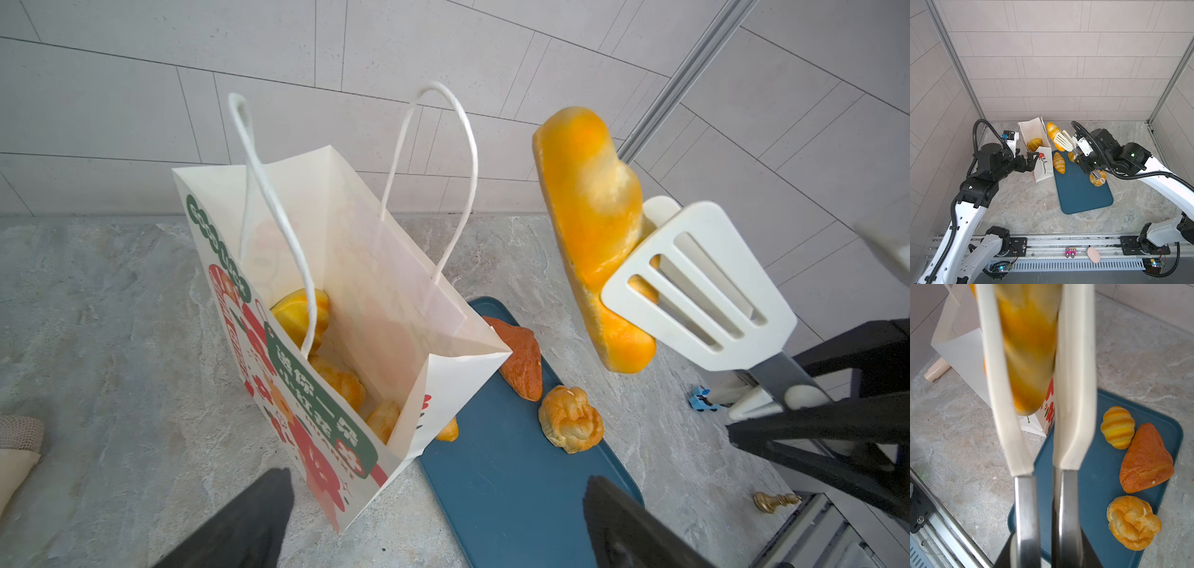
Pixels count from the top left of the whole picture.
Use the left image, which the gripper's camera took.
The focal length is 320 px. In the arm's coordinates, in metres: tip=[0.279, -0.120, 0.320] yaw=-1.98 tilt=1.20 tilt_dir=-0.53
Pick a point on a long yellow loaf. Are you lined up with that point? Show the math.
Long yellow loaf: at (590, 221)
Spot straight below the gripper: (341, 565)
Error right in the image ≈ 0.054 m
Error up in the image ≈ 0.087 m
Image right, in the arm's axes = (cos(yaw), sin(yaw)) = (cos(-1.98), sin(-1.98)) = (-0.398, -0.917)
Image up, in the arm's axes = (-sin(yaw), cos(yaw)) = (0.917, -0.398)
Move = error right × image right + error up × image up = 0.054 × (-0.398, -0.917) + 0.087 × (0.917, -0.398) = (0.058, -0.084) m
Goal = tip + move = (0.279, -0.120) + (0.058, -0.084) = (0.337, -0.204) m
Length of the move = √(0.058² + (-0.084)²) = 0.102 m
Lined up (within 0.02 m)? 0.102 ≥ 0.02, so no
